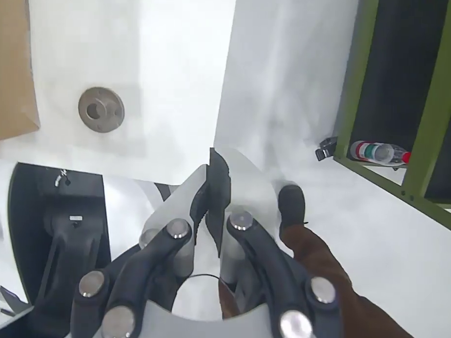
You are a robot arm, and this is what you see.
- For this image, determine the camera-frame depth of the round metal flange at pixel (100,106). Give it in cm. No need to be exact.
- 27 cm.
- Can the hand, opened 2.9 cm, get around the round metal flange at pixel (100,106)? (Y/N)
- N.
